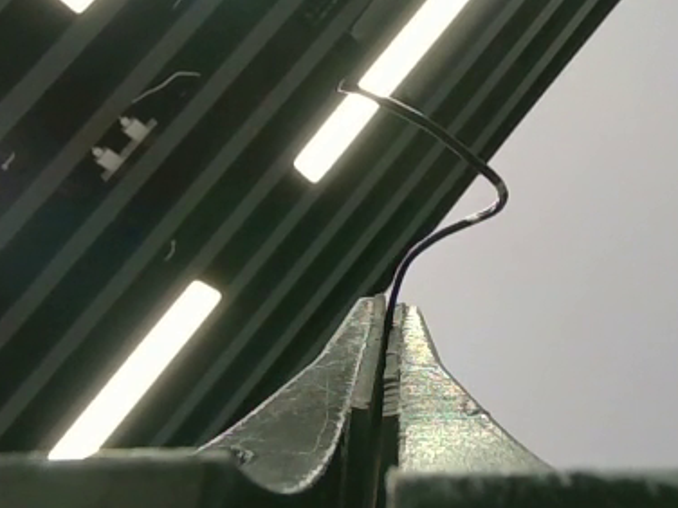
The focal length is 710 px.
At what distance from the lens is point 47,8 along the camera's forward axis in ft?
4.41

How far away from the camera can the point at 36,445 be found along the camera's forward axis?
1745mm

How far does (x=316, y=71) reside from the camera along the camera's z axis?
1.75 metres

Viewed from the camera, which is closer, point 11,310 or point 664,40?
point 664,40

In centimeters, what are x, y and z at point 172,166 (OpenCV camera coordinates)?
(-37.6, -20.1, 165.0)

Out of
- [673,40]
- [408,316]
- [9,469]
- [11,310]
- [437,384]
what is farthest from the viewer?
[11,310]

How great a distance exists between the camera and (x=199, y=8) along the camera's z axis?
4.906 feet

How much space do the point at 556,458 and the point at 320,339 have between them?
159.5 centimetres

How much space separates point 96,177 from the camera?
1.56 meters

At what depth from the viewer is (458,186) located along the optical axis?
87.40 inches

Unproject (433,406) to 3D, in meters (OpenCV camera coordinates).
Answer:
(0.012, 0.019, 0.090)

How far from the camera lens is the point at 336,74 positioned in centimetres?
178.3

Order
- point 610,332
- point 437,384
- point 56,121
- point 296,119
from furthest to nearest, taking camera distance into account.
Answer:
point 296,119, point 56,121, point 610,332, point 437,384

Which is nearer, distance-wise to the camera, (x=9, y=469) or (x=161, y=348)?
(x=9, y=469)

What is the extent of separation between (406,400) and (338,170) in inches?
72.91

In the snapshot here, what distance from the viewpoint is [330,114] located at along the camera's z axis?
71.76 inches

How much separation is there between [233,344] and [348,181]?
0.54 meters

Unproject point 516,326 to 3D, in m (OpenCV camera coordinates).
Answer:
(0.169, 0.070, 0.661)

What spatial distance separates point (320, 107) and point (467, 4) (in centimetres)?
55.3

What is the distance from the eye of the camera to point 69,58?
1388 millimetres

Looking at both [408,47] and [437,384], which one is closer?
[437,384]

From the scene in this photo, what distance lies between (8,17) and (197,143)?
46.9 cm

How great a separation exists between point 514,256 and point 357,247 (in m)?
1.37
